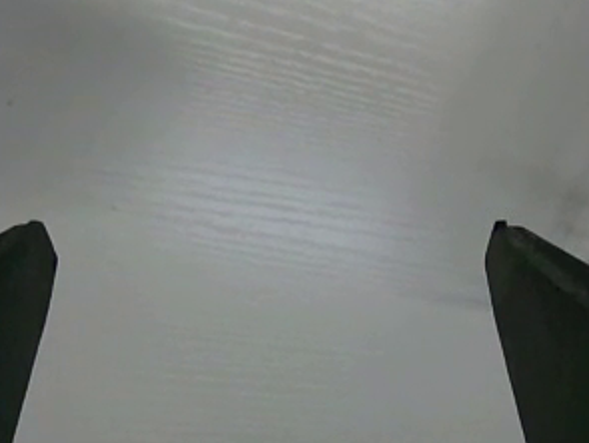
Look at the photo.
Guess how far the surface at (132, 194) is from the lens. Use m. 0.241 m.
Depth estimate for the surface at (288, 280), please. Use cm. 27.8 cm.
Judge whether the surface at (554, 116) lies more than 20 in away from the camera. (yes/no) No.
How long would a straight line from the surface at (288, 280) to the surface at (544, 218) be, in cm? 10.7 cm.
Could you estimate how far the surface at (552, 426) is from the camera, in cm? 11.5 cm.
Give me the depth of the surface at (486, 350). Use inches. 13.1 in.
